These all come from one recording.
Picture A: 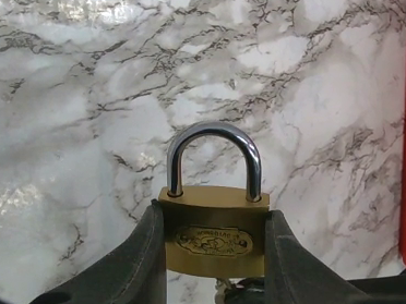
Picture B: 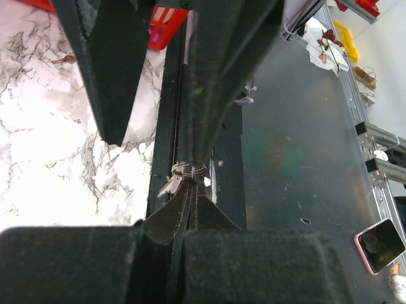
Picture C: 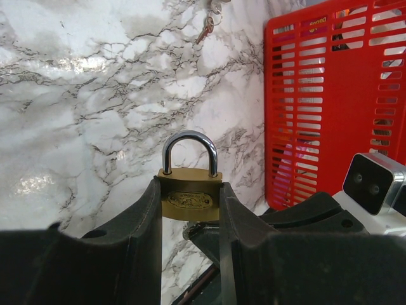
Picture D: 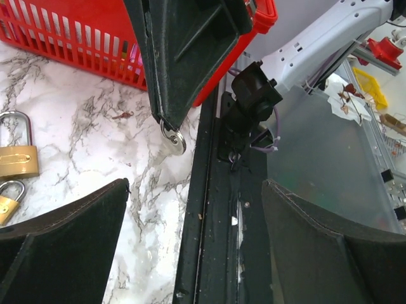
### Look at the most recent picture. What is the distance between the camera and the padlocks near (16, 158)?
33.1 cm

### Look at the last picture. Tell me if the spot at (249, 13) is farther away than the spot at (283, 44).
no

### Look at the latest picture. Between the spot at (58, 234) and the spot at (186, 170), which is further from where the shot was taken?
the spot at (186, 170)

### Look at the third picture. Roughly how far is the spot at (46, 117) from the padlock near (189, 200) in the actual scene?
14.8 cm

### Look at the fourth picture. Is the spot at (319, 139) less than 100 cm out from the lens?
yes

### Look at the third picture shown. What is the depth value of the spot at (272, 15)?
46.4 cm

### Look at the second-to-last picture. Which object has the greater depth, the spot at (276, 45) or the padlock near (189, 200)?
the spot at (276, 45)

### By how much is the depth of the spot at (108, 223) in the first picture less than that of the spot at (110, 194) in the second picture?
8.2 cm

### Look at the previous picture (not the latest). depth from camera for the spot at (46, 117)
19.0 cm

